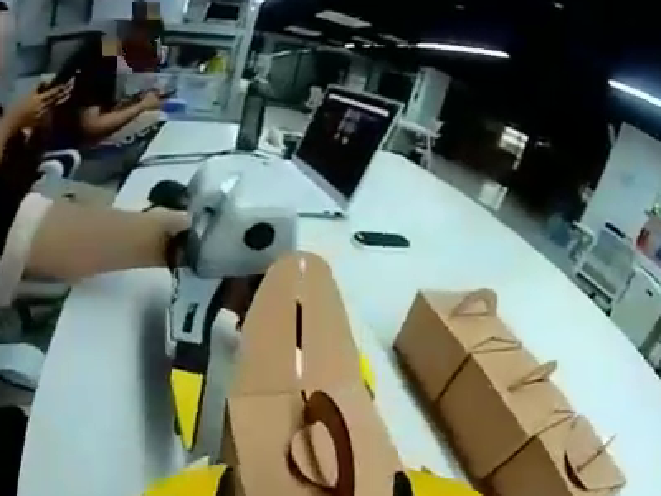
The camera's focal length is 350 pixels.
**Question:** Would you say the open laptop at (347, 141) sits under 40 centimeters away from the camera?
A: Yes
B: No
**Answer:** B

**Question:** Depth to the phone at (380, 240), please.
A: 63 centimeters
B: 32 centimeters
**Answer:** A

**Question:** Camera-to-surface at (118, 343) range?
A: 20 centimeters
B: 41 centimeters
C: 29 centimeters
**Answer:** C

**Question:** Compute the depth difference, the surface at (612, 334) minus the surface at (536, 483).
A: 90 centimeters
B: 177 centimeters
C: 45 centimeters
D: 351 centimeters
**Answer:** C

**Question:** Is it the surface at (146, 114) or the surface at (354, 43) that's farther from the camera?
A: the surface at (354, 43)
B: the surface at (146, 114)
**Answer:** A

**Question:** Distance, the surface at (536, 483) to the open laptop at (347, 141)?
A: 70 centimeters
B: 120 centimeters
C: 40 centimeters
**Answer:** A

